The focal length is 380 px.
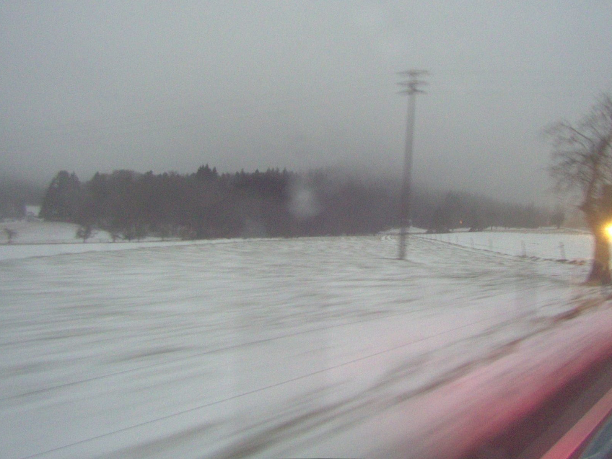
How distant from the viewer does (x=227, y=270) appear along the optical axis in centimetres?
1881

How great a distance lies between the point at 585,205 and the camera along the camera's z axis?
15046 millimetres

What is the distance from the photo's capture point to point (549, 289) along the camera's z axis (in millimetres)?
11191

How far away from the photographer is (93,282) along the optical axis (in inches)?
598

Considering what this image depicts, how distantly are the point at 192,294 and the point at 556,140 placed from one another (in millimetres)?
17665

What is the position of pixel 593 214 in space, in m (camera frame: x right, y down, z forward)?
(11.27, -0.56, 14.41)

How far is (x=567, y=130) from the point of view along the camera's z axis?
15.8m

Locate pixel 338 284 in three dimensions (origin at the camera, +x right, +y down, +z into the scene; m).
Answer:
(1.16, 1.86, 13.47)

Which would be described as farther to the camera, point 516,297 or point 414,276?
point 414,276

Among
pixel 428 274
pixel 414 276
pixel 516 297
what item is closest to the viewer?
pixel 516 297

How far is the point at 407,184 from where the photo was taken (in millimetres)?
25983

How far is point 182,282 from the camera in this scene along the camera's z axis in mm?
14381

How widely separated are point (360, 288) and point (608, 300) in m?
6.12

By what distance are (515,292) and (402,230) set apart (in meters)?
16.1

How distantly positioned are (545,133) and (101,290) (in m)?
18.9

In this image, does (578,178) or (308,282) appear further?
(578,178)

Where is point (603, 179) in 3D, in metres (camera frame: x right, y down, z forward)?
(11.99, -1.96, 14.80)

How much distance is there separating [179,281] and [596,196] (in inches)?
669

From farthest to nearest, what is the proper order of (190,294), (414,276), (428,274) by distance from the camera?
(428,274), (414,276), (190,294)

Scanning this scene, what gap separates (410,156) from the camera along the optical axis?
2596 centimetres

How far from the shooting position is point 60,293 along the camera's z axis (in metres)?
11.9

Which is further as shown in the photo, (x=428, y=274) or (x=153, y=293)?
(x=428, y=274)

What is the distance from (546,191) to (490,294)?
12.1 m
